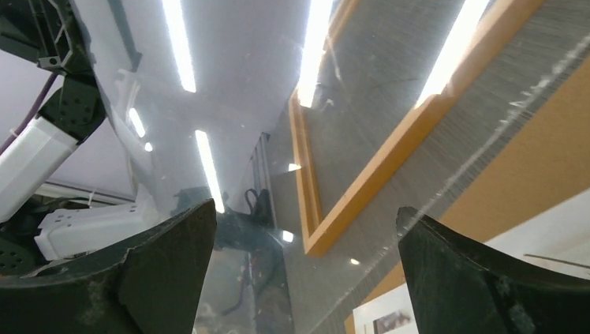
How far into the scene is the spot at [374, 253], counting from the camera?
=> about 0.306 meters
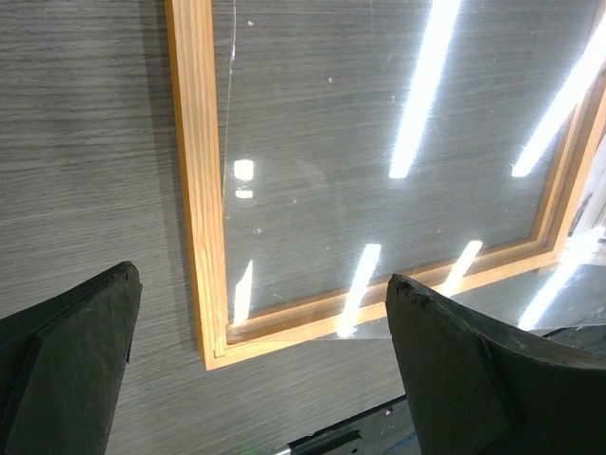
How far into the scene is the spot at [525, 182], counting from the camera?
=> about 0.359 meters
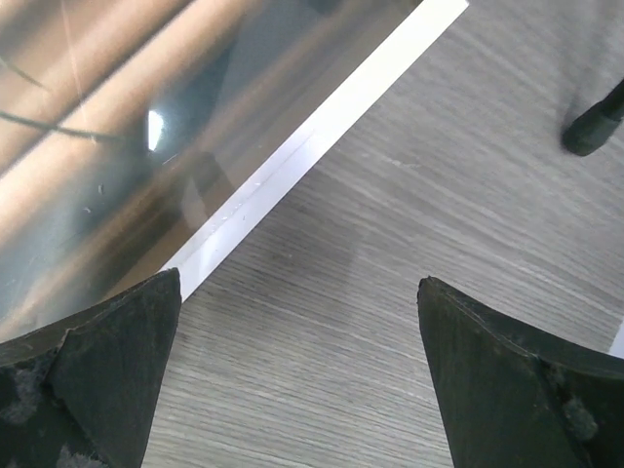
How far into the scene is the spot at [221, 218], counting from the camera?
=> about 0.175 meters
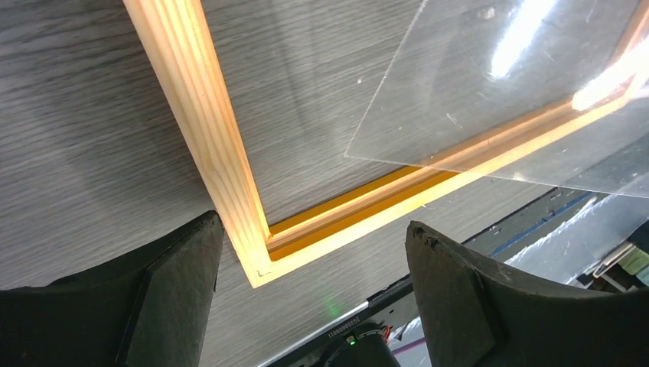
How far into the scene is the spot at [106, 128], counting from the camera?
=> about 0.118 meters
